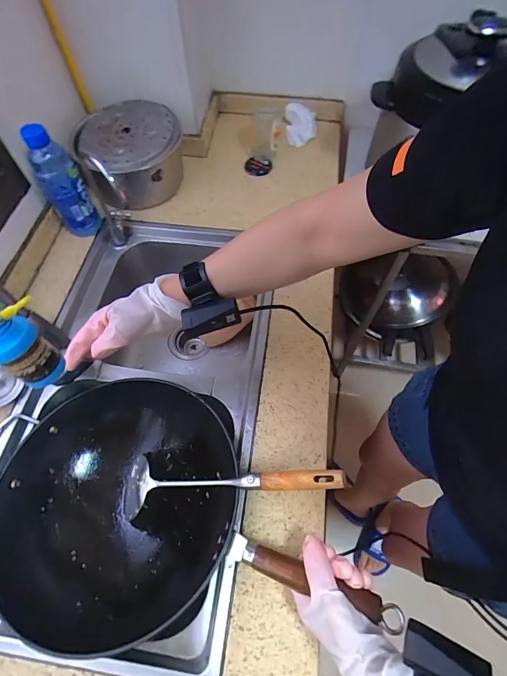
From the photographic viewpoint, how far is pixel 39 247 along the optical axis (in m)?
0.703

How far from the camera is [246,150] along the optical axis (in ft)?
2.935

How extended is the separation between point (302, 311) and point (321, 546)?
374mm

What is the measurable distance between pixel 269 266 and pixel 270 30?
1.544 feet

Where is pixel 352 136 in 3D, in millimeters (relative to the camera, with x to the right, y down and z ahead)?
(258, -526, 914)

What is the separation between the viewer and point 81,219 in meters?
0.726

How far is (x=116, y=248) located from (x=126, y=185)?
5.25 inches

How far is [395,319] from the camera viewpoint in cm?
116.1

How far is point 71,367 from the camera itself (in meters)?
0.489

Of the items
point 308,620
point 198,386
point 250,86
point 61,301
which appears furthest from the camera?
point 250,86

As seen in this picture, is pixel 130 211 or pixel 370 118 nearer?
pixel 130 211

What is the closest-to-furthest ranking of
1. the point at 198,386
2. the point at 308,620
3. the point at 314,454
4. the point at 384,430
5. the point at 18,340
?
the point at 18,340 → the point at 308,620 → the point at 314,454 → the point at 198,386 → the point at 384,430

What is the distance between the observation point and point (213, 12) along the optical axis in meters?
0.613

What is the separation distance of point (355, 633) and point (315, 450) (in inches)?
8.59

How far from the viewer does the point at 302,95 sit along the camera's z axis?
90.3 centimetres

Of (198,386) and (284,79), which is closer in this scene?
(198,386)

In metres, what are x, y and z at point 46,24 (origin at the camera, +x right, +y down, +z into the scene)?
(-0.428, -0.646, 0.721)

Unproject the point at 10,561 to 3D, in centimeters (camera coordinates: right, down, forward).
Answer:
(-33.5, 30.9, 48.2)

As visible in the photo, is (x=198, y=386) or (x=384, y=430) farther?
(x=384, y=430)

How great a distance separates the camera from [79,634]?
1.457 feet

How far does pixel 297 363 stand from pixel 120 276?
0.471 metres

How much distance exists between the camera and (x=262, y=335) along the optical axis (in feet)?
2.085

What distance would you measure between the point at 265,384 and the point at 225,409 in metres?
0.080
